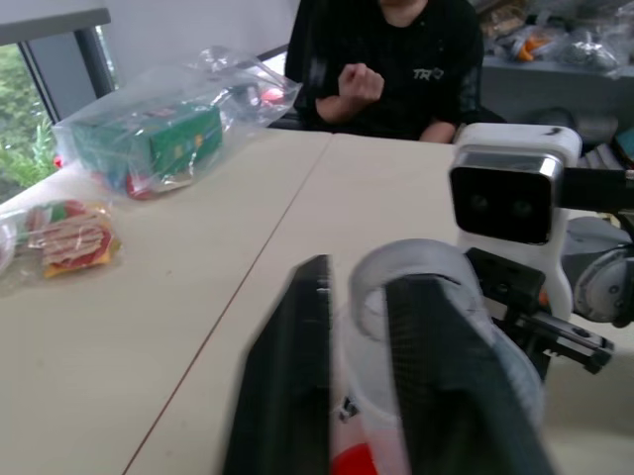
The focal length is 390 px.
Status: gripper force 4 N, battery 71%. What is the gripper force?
The gripper force is 4 N.
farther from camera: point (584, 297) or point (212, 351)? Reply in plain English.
Point (212, 351) is farther.
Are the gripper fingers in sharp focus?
No, the dark gripper fingers close to the camera are blurry.
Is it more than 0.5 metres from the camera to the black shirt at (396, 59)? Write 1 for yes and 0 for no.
1
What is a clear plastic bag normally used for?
Holding or carrying items
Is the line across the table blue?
No, the line across the table is red.
